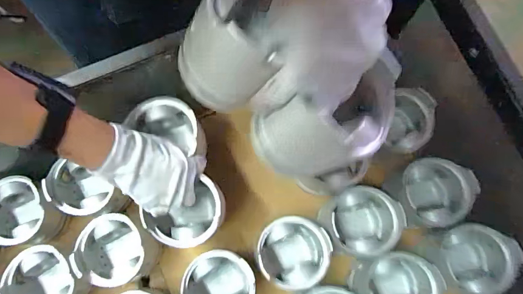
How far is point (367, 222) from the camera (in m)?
0.54
